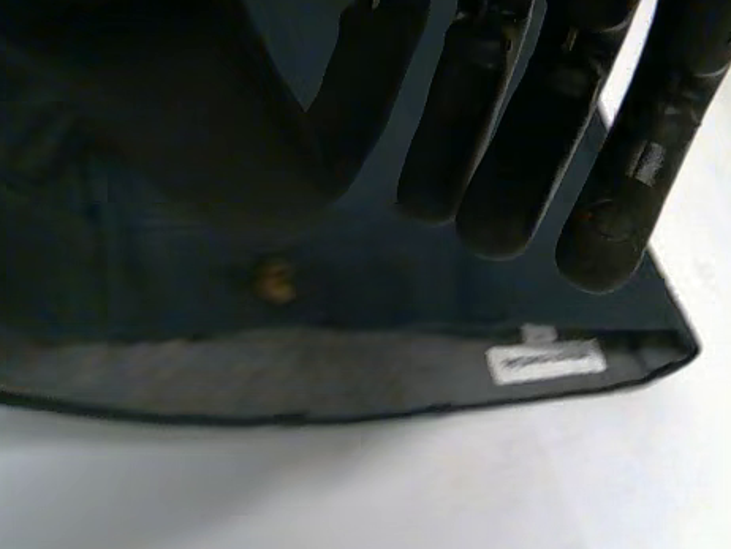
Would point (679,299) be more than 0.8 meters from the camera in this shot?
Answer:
No
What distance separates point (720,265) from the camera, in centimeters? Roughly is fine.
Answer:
Its depth is about 43 centimeters.
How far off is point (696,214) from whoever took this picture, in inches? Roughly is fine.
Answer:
18 inches, roughly.
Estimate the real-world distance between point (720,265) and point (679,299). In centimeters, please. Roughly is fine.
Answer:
About 7 centimeters apart.
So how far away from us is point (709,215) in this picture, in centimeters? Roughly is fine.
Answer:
Roughly 46 centimeters.
